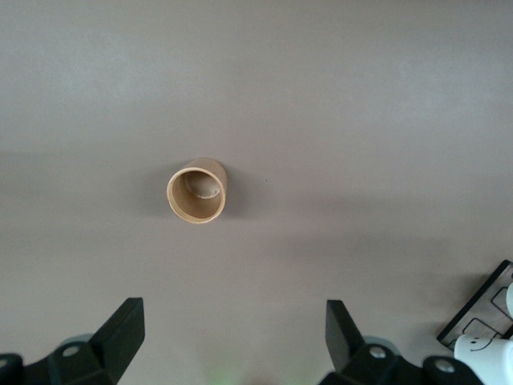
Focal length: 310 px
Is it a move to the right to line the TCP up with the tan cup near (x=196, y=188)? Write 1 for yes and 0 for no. 0
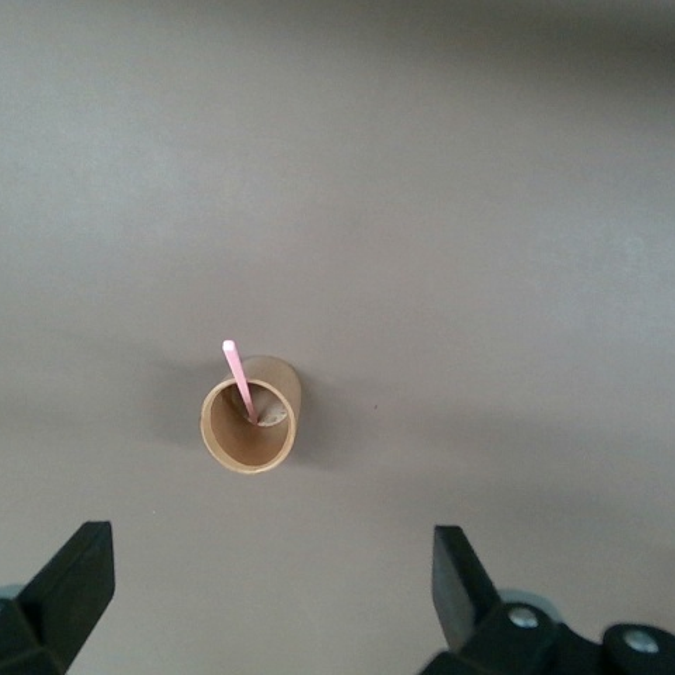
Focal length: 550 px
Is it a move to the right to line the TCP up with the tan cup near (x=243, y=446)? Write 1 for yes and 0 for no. 0
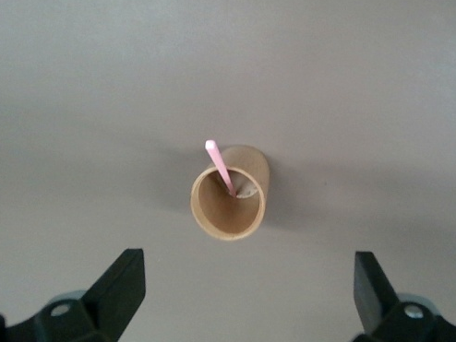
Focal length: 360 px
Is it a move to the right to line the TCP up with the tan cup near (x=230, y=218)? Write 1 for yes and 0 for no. 0
